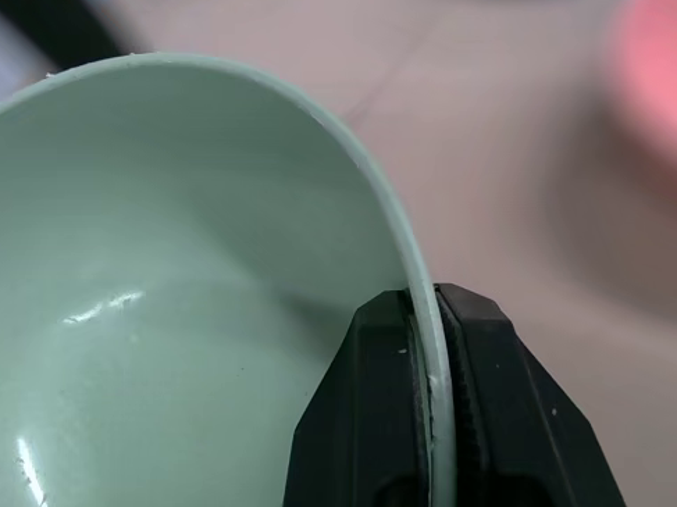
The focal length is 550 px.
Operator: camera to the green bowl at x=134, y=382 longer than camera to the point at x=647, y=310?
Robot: No
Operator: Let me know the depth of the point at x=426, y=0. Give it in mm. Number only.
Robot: 346
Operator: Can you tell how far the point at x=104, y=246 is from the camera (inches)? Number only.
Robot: 5.5
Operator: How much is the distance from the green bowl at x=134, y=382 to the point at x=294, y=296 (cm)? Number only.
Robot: 4.6
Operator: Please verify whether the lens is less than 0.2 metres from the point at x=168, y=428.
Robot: Yes
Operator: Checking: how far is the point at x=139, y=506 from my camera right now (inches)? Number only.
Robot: 5.0
